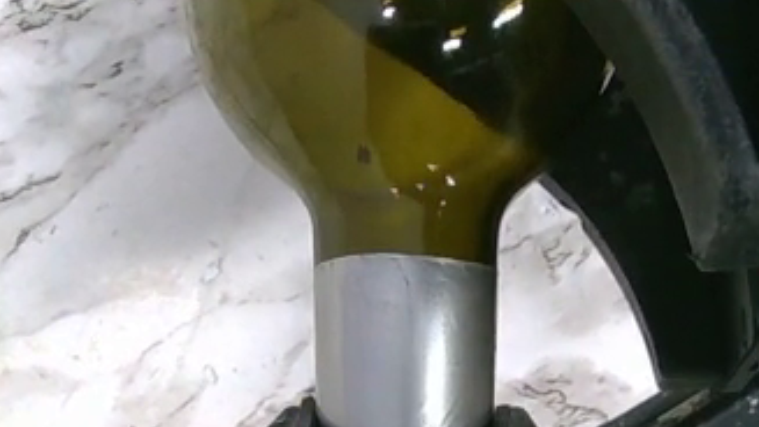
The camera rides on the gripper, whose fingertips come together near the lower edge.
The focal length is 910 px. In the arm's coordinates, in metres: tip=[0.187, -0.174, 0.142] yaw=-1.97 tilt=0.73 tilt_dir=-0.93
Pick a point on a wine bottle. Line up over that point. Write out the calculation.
Wine bottle: at (386, 56)
Where the gripper would land: (407, 425)
Offset right in the picture ≈ -0.005 m
Offset up in the picture ≈ 0.058 m
Picture right, in the arm's axes = (cos(yaw), sin(yaw)) = (cos(-1.97), sin(-1.97)) = (-0.389, -0.921)
Picture up, in the arm's axes = (-sin(yaw), cos(yaw)) = (0.921, -0.389)
Move = offset right · picture right + offset up · picture up = -0.005 · (-0.389, -0.921) + 0.058 · (0.921, -0.389) = (0.055, -0.018) m
New position = tip + move = (0.187, -0.174) + (0.055, -0.018) = (0.242, -0.192) m
Length of the move = √(0.055² + (-0.018)²) = 0.058 m
Already lined up (within 0.02 m)? 0.058 ≥ 0.02, so no
